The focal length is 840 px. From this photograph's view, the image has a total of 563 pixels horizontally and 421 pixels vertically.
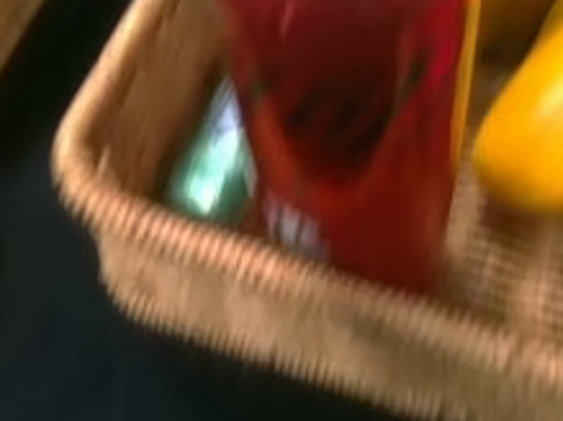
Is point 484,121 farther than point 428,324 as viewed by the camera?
Yes

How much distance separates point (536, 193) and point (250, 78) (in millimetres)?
125

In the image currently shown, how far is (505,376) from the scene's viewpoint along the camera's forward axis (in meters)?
0.20

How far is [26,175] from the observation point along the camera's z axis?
305 millimetres

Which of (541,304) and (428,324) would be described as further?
(541,304)

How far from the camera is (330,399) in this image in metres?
0.26

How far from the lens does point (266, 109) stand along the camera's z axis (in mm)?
179

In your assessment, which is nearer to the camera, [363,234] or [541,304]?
[363,234]

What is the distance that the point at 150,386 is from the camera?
0.870ft

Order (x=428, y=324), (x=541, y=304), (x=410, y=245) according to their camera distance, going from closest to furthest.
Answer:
(x=428, y=324)
(x=410, y=245)
(x=541, y=304)

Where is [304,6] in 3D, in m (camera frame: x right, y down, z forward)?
(0.004, -0.035, 0.147)

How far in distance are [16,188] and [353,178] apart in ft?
0.52

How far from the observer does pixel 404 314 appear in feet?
0.67

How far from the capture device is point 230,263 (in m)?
0.21

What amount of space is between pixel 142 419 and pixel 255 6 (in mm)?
154

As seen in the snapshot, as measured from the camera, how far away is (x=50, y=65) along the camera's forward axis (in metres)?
0.33

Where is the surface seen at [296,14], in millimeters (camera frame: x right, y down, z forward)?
(2, -34, 149)

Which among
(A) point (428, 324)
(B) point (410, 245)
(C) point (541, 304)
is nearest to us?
(A) point (428, 324)

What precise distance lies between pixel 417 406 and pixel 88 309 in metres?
0.11

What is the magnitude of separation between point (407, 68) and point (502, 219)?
0.14 m

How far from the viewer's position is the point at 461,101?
0.19m

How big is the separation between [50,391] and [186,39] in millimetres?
124

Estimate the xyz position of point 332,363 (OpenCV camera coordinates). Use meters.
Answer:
(0.015, 0.046, 0.252)
